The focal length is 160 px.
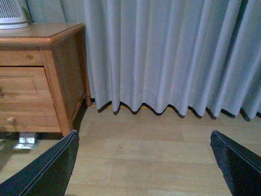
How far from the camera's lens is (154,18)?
752 mm

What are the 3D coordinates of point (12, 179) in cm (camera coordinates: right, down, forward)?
(-4.6, 3.1, 6.3)

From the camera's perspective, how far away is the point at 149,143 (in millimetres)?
809

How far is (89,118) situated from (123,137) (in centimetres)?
26.2

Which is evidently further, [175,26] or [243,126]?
[243,126]

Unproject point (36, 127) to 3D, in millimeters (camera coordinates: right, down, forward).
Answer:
(-399, 119, 686)

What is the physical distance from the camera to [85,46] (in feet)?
2.77

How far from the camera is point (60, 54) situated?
1.961 feet

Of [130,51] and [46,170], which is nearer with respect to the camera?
[46,170]

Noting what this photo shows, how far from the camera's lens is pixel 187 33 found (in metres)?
0.77

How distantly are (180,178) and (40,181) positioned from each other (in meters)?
0.70

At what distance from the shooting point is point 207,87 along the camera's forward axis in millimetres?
879

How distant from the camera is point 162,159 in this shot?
2.401 feet

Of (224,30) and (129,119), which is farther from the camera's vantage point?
(129,119)

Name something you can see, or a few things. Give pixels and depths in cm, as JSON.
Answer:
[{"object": "pale wood-plank floor", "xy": [155, 159], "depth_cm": 73.2}]

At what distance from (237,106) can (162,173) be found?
0.59 meters

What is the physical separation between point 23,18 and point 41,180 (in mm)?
876

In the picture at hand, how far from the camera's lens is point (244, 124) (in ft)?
3.01
